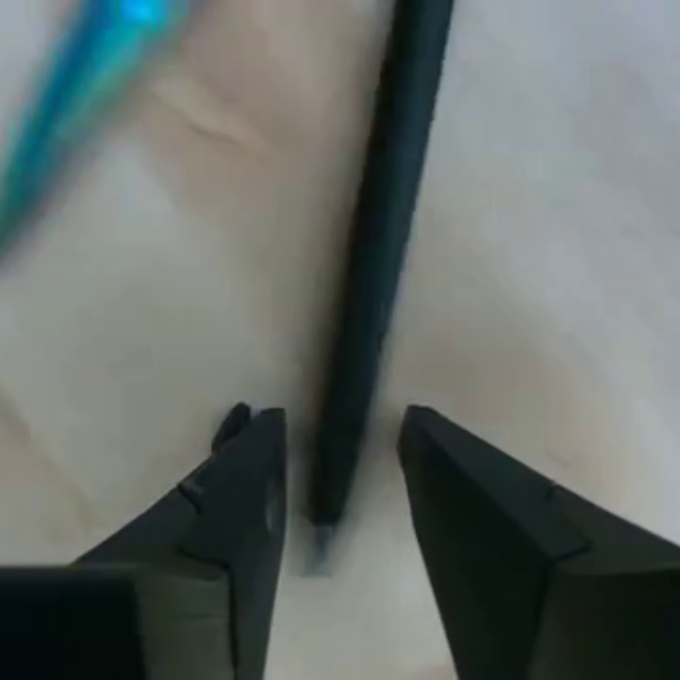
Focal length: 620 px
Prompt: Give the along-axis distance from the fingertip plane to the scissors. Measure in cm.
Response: 1

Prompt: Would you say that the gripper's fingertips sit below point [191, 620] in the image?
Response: no

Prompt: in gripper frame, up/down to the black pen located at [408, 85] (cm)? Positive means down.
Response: -6

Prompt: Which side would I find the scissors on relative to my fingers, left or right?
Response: left

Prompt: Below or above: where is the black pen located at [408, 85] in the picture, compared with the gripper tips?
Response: above

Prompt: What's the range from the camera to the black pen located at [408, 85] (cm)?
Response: 10

